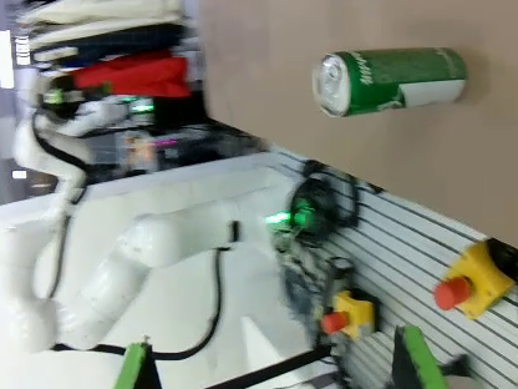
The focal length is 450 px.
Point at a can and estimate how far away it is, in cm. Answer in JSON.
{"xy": [369, 81], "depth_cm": 33.6}
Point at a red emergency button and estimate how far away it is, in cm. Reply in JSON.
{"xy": [452, 291], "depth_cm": 51.1}
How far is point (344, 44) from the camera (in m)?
0.53
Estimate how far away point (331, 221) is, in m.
0.90
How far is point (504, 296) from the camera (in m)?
0.54
